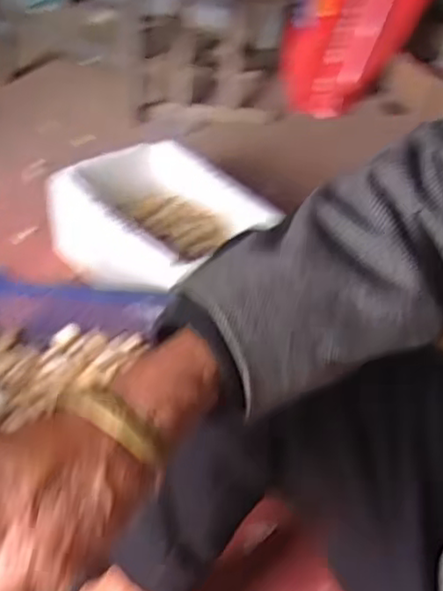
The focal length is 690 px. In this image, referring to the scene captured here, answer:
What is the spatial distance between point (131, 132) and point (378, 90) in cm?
64.5

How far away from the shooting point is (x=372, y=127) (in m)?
1.70

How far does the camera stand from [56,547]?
9.48 inches

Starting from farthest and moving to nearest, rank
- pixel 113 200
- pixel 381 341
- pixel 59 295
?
pixel 113 200 → pixel 59 295 → pixel 381 341

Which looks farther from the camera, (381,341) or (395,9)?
(395,9)

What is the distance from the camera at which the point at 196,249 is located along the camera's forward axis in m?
1.11

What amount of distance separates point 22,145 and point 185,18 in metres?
0.81

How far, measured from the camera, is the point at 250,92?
6.336 ft

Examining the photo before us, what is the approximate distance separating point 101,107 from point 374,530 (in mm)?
1379

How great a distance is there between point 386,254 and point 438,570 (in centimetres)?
19.3

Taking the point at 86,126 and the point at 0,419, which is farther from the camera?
the point at 86,126

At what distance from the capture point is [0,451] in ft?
0.81

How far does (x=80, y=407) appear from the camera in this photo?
270mm

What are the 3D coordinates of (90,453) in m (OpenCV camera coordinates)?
(-0.048, 0.058, 0.253)

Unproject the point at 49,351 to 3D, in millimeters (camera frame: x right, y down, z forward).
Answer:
(-225, 73, 906)

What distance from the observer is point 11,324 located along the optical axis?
929 millimetres

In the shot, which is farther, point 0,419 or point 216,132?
point 216,132

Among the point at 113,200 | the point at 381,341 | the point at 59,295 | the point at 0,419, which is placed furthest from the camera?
the point at 113,200

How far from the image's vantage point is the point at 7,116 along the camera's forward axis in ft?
5.28

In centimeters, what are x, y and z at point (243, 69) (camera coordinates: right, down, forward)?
(6.1, -61.3, 190.3)

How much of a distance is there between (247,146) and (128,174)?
53.8 centimetres

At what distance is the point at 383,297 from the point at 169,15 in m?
2.00

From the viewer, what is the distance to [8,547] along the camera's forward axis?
0.781 feet
